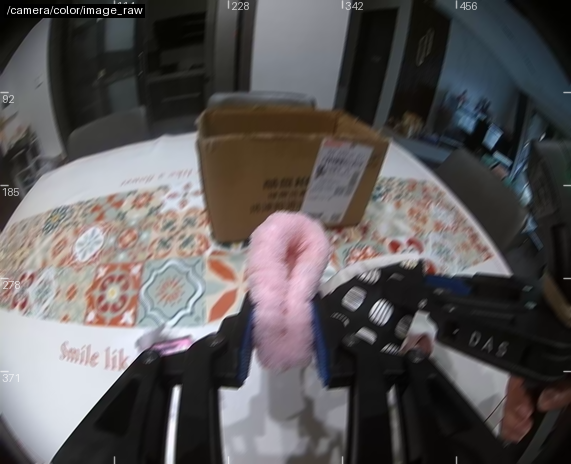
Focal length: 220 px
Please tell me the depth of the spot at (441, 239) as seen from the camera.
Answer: 35.1 centimeters
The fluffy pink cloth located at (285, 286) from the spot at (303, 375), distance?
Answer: 14.0 centimeters
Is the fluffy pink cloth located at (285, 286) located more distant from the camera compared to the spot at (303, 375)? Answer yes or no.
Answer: no
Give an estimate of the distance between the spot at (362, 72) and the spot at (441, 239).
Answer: 328.7 centimeters
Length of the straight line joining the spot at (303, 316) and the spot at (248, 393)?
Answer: 14.1 centimeters
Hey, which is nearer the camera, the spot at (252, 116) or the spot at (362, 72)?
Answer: the spot at (252, 116)
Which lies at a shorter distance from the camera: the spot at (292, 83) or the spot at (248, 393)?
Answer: the spot at (248, 393)
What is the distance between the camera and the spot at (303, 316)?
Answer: 9.9 centimeters
